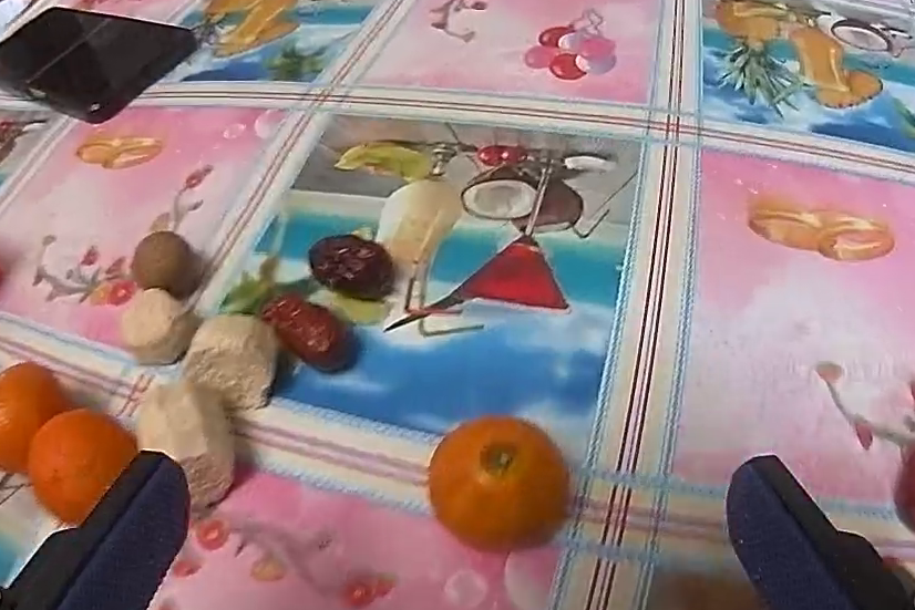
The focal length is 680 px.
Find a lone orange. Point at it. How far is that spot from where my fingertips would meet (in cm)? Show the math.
Where the fingertips would meet: at (457, 454), depth: about 12.9 cm
Lone orange: at (499, 482), depth: about 13.8 cm
Forward = object depth - fingertip depth = 13.8 - 12.9 = 0.9 cm
Right of the fingertips: about 0.9 cm
Down from the fingertips: about 0.9 cm
Straight-line distance = sqrt(forward^2 + right^2 + down^2) = sqrt(0.9^2 + 0.9^2 + 0.9^2) = 1.6 cm
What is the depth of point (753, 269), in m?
0.198
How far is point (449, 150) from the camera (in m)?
0.251
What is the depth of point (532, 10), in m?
0.318
